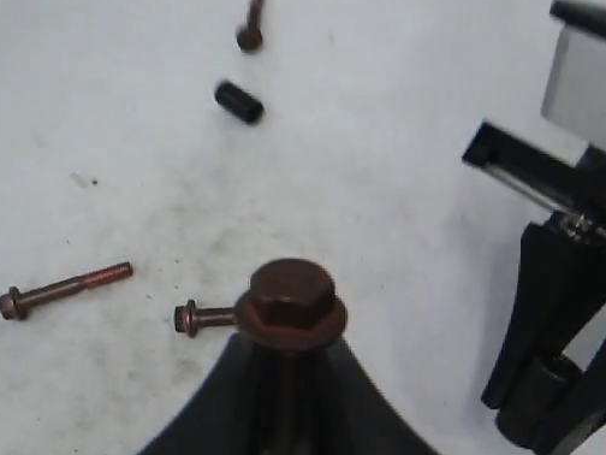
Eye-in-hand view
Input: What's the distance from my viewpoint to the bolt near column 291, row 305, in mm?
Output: 93 mm
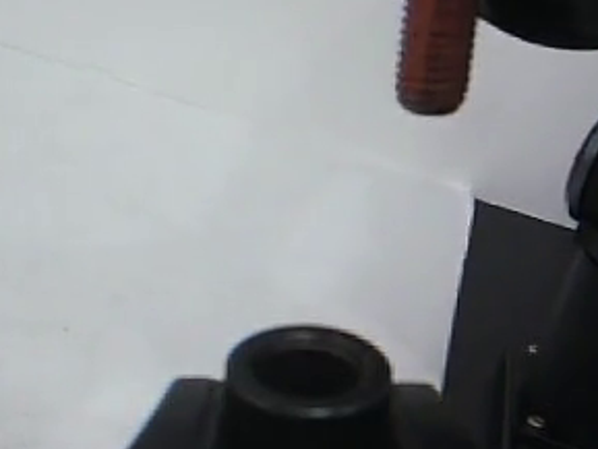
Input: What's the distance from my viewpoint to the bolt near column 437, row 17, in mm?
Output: 120 mm
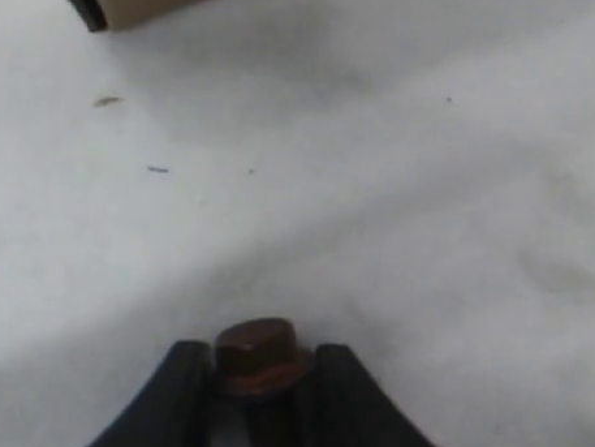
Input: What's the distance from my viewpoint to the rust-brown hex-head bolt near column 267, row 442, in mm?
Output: 111 mm
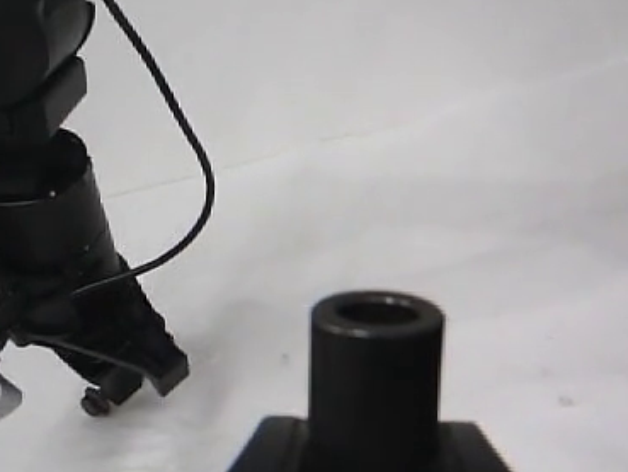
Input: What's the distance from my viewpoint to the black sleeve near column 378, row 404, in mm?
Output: 103 mm
